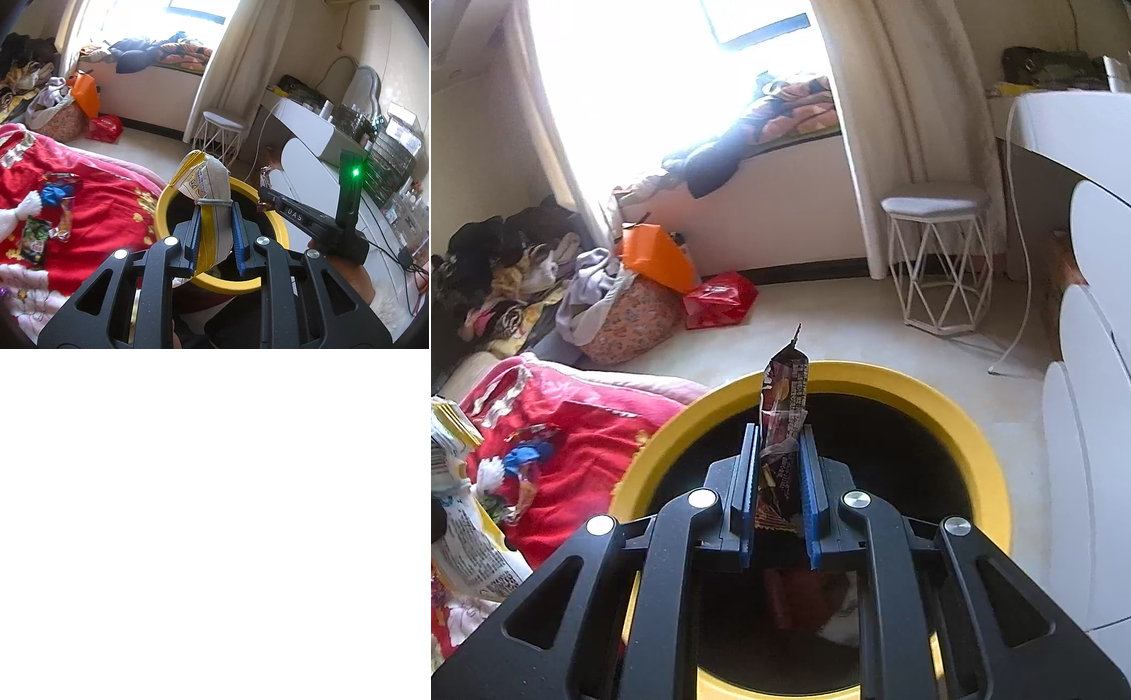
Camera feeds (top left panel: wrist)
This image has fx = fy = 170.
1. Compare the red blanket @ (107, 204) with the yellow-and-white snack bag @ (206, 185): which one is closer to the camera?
yellow-and-white snack bag
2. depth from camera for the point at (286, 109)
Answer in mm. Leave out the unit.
849
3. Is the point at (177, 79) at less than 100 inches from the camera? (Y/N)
Y
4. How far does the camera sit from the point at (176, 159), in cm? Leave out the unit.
132.4
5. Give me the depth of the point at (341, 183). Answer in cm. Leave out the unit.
13.3
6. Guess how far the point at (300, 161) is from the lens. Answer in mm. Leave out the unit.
655
